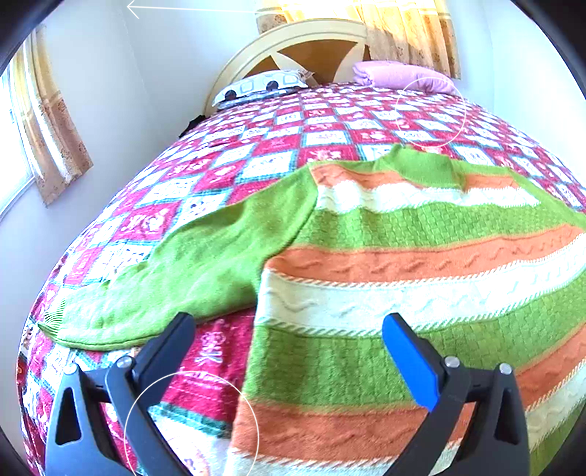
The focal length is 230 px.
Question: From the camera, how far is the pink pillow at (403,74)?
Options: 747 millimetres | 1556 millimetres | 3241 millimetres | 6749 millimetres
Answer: 747 millimetres

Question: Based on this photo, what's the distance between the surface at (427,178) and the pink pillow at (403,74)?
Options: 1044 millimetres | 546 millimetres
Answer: 1044 millimetres

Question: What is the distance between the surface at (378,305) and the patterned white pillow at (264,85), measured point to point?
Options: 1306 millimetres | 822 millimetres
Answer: 1306 millimetres

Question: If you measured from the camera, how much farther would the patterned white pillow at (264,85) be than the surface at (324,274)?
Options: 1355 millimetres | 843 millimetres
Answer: 843 millimetres

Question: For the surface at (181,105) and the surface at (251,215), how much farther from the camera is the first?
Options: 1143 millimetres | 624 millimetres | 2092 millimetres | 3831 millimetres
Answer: 1143 millimetres

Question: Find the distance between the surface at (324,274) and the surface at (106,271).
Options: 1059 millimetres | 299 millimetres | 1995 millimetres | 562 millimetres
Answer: 299 millimetres

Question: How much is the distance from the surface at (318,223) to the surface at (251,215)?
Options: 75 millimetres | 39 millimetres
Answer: 75 millimetres

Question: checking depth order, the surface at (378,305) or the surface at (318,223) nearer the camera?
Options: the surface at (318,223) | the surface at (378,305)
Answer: the surface at (378,305)

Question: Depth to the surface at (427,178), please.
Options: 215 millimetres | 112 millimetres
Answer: 215 millimetres

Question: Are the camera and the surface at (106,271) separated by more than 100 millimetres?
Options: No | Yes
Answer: Yes

